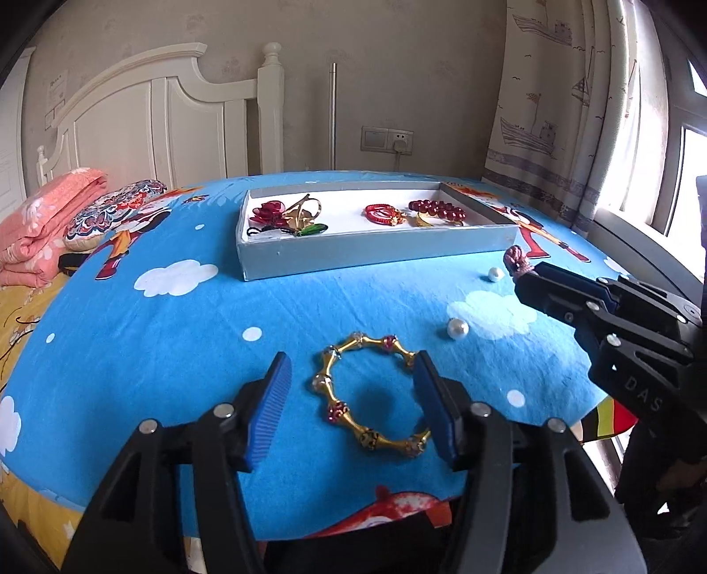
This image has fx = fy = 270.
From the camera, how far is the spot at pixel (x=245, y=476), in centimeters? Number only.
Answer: 9.1
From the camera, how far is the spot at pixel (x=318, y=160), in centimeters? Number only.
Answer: 84.9
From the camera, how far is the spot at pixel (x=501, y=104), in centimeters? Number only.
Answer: 54.2
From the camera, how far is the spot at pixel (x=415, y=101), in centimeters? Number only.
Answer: 73.4
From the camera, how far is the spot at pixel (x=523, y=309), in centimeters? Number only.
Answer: 19.3
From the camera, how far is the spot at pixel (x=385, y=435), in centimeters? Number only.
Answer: 11.2
